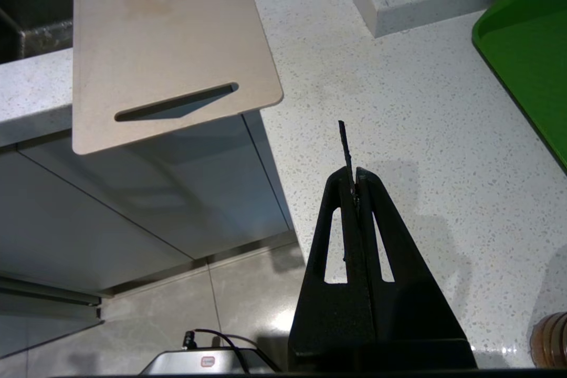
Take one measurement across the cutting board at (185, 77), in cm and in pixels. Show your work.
Real size ≈ 26.2 cm
Opposite edges: (73, 77), (277, 77)
Apparent size = 277 - 73 = 204 px
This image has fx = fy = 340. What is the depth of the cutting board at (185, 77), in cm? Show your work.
Distance from the camera = focal length · real size / apparent size = 340 · 26.2 / 204 = 43.7 cm
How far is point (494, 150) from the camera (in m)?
0.368
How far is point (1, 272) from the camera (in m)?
0.748
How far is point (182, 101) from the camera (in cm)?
40.9
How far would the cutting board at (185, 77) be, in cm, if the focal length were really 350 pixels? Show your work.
Distance from the camera = focal length · real size / apparent size = 350 · 26.2 / 204 = 45.0 cm
